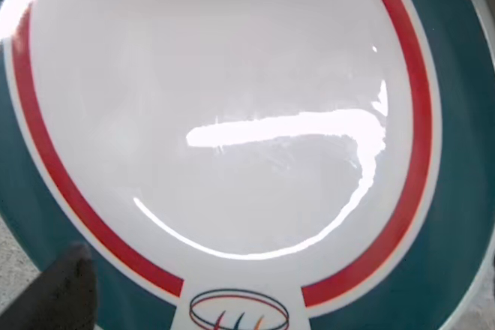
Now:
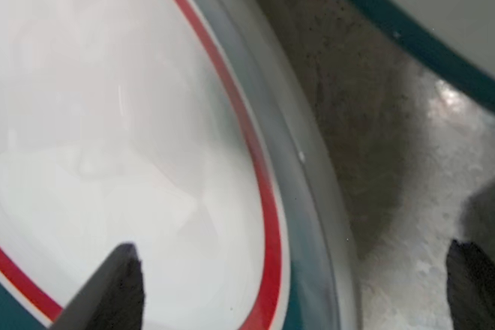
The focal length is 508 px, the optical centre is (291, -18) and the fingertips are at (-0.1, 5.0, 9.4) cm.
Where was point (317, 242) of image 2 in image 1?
[466, 215]
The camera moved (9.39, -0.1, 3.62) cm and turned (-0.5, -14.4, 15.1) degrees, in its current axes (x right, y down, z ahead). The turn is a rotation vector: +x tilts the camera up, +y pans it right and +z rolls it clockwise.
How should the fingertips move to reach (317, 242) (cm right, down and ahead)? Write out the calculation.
In image 1: (466, 215)
Lens distortion: small
With the camera's turn undone = (466, 215) rotated by (0.5, 14.4, -15.1) degrees = (690, 164)
Parallax in x = 690 - 317 = 373 px
Pixels from centre = 690 - 291 = 399 px
Depth = (focal length × move right - pixels from centre × move ahead) / parallax = (508 × 9.39 - 399 × 3.62) / 373 = (4770.12 - 1444.38) / 373 = 3325.74 / 373 = 8.9 cm
Right of the camera ≈ 0.4 cm
Down from the camera ≈ 4.3 cm
Offset = (right, down, depth) - fingertips = (0.4, 4.3, 8.9) - (-0.1, 5.0, 9.4) = (0.5, -0.7, -0.5) cm
Between the fingers? yes
